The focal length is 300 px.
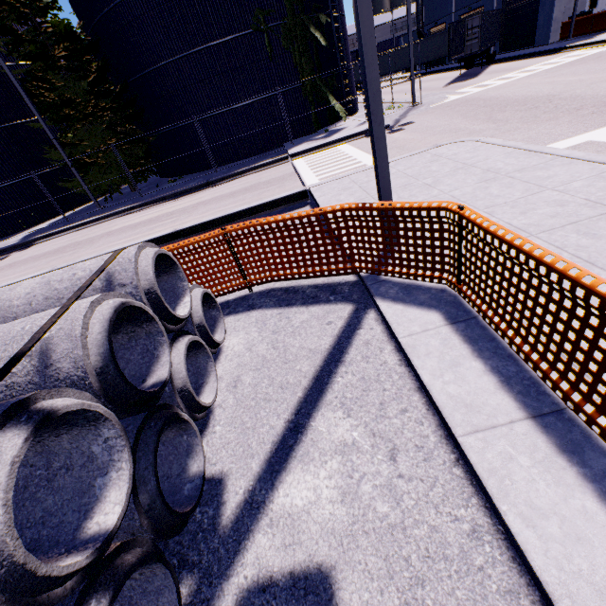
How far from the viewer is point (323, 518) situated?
2406mm

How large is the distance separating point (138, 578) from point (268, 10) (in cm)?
2365

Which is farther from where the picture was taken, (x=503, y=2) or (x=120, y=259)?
(x=503, y=2)

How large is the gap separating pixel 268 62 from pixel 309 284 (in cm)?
1911

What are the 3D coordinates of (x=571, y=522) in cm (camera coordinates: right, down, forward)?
(168, 137, 190)

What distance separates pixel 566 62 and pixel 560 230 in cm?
2161

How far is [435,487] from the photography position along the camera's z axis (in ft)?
7.78

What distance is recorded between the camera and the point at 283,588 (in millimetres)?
2131

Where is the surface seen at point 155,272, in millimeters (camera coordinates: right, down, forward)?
(-1839, -384, 3785)

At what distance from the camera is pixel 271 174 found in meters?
14.5

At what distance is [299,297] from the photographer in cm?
505

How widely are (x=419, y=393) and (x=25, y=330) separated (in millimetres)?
3408

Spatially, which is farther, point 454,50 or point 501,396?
point 454,50

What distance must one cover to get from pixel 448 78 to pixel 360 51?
32.7 m

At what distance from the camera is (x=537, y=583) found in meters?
1.79

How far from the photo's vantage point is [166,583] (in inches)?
84.0

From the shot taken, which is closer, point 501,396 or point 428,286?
point 501,396

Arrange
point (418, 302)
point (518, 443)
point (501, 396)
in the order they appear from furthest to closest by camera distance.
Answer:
point (418, 302) → point (501, 396) → point (518, 443)

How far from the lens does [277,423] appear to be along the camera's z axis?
3217 mm

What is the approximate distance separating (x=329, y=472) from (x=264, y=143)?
70.4 feet

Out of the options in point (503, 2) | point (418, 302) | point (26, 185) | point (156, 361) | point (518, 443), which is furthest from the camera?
point (503, 2)

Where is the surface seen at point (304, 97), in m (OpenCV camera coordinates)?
(0.09, -13.45, 19.78)

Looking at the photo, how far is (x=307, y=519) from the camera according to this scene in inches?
95.7
